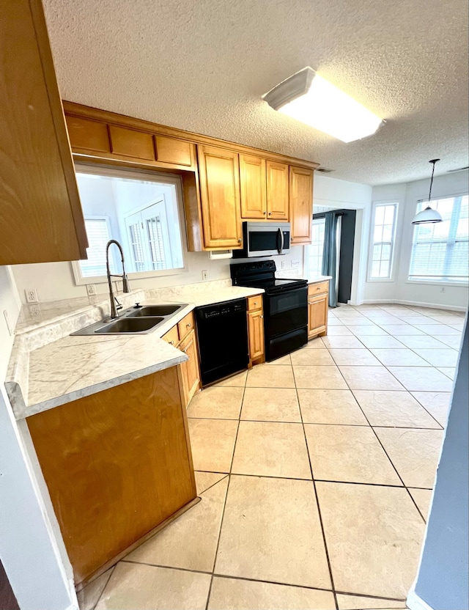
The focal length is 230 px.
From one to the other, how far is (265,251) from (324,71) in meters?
1.68

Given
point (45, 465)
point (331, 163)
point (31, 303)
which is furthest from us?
point (331, 163)

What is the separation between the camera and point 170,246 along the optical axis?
9.27 feet

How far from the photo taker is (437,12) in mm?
1135

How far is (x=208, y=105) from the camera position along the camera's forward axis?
1775 millimetres

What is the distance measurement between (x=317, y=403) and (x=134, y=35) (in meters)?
2.71

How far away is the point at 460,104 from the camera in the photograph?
1988 mm

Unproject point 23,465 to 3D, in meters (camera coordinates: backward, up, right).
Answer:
(-0.75, -0.52, -0.68)

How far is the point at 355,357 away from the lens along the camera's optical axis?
9.66ft

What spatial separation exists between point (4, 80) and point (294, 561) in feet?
6.57

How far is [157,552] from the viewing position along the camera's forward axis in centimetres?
109

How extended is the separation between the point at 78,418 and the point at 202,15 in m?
1.83

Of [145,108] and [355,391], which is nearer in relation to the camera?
[145,108]

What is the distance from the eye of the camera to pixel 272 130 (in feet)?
7.29

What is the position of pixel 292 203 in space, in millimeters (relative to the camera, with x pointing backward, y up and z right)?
(-3156, 1373, 778)

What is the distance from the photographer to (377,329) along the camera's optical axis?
387cm

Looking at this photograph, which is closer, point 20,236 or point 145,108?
point 20,236

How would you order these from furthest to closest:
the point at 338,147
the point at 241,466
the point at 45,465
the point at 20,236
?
the point at 338,147, the point at 241,466, the point at 45,465, the point at 20,236

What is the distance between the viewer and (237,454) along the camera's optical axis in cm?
161

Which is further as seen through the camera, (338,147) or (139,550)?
(338,147)

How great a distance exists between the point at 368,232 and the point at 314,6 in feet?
15.7

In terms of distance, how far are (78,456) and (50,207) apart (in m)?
0.91

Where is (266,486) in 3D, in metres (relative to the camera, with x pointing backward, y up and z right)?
(-1.38, -1.07, 0.19)
